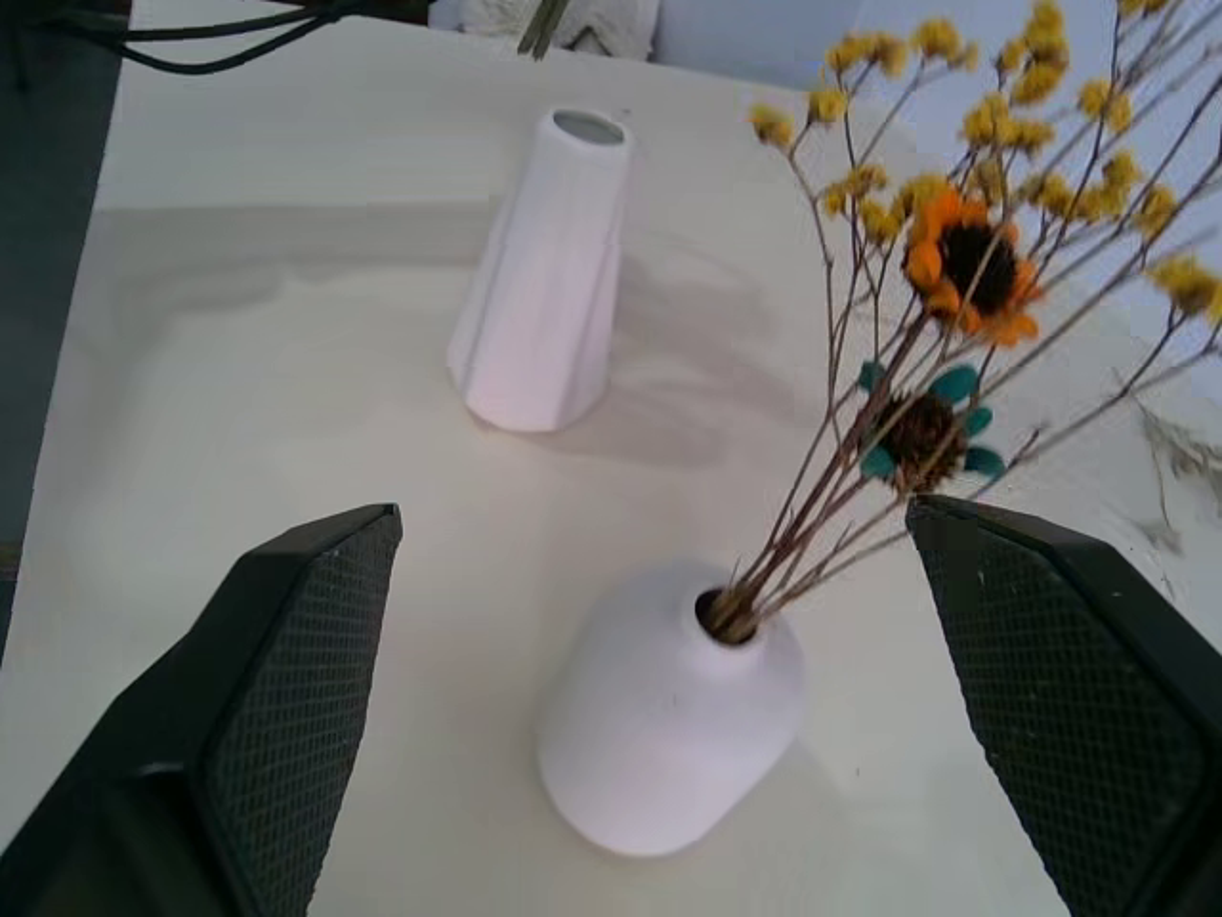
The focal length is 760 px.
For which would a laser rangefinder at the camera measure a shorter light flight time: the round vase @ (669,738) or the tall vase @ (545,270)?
the round vase
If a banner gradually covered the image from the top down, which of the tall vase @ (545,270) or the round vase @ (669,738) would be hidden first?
the tall vase
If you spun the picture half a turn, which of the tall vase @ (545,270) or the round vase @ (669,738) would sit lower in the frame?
the tall vase
